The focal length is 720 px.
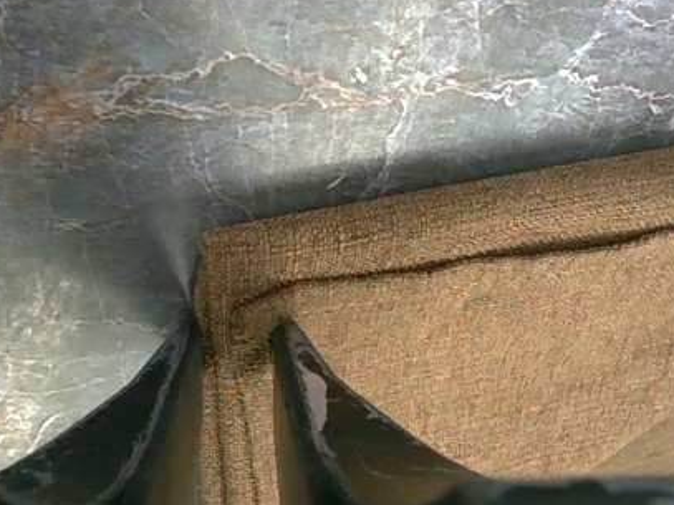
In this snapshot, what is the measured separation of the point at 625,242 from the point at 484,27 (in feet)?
0.240

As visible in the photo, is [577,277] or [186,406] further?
[577,277]

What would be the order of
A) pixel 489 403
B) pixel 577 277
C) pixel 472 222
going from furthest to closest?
pixel 489 403, pixel 577 277, pixel 472 222

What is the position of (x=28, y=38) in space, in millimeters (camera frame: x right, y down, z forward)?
(-43, -30, 94)

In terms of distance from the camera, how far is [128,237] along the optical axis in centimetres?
12.4

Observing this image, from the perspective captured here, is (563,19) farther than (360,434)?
Yes

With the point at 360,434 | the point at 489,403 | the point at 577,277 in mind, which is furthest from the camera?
the point at 489,403

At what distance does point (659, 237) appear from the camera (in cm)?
17.7

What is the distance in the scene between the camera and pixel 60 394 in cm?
14.3

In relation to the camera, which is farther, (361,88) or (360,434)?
(361,88)

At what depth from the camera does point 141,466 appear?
75 millimetres

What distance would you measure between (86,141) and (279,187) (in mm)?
36

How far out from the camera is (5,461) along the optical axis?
0.494 feet

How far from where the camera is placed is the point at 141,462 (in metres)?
0.076

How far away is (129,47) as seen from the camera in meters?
0.101

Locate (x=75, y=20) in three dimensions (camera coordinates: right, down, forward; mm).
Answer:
(-37, -32, 95)

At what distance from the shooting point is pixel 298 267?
0.455 ft

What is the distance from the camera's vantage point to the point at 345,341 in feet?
0.530

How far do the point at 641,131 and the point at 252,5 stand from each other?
9.6 centimetres

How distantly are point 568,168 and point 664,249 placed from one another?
4.0 centimetres

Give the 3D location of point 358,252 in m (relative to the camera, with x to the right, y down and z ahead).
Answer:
(0.004, 0.000, 0.142)

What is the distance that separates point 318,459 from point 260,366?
3.03 inches

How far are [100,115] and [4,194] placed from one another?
20mm
